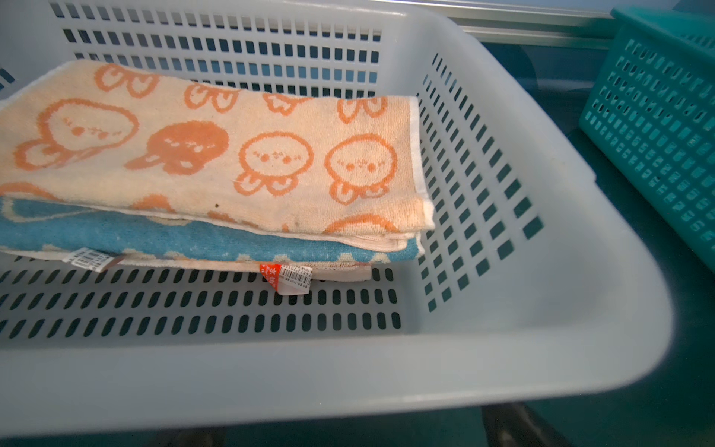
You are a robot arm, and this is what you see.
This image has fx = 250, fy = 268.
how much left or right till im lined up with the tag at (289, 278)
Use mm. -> Left by 37 millimetres
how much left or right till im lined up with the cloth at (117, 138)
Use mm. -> Left by 149 millimetres
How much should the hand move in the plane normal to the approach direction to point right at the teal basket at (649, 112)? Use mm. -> Right by 280 millimetres, then up by 77 millimetres
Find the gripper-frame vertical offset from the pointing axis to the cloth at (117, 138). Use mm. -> Up by 67 millimetres
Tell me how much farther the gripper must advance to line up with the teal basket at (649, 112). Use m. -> ~0.192 metres
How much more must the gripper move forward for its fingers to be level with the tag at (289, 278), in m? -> ~0.061 metres
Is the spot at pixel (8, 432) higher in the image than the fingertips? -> No
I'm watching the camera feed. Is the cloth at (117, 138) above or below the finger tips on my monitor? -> Above
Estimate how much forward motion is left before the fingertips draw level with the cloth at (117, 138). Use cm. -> ~10.9 centimetres
